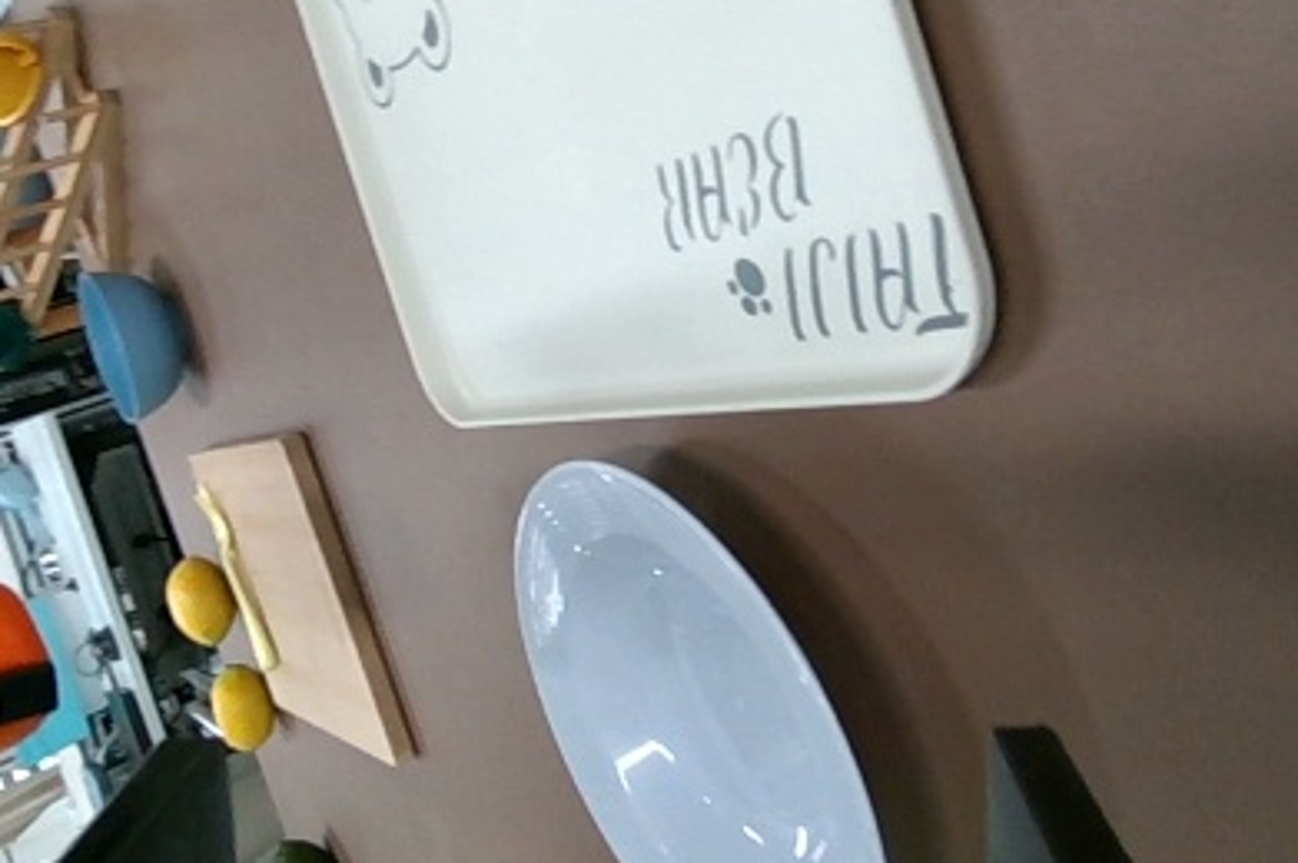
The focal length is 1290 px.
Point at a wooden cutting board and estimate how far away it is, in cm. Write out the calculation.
Position in the image: (333, 675)
Opposite edges: (247, 443), (353, 743)
Size in pixels = √((353 - 247)² + (743 - 443)²) = 318 px
Physical size ≈ 23.5 cm
Distance from the camera = focal length · physical size / size in pixels = 1290 · 23.5 / 318 = 95.3 cm
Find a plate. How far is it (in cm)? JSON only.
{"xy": [695, 725], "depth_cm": 50.5}
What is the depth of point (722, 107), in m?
0.394
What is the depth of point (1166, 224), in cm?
28.2
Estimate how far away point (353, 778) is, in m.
1.046
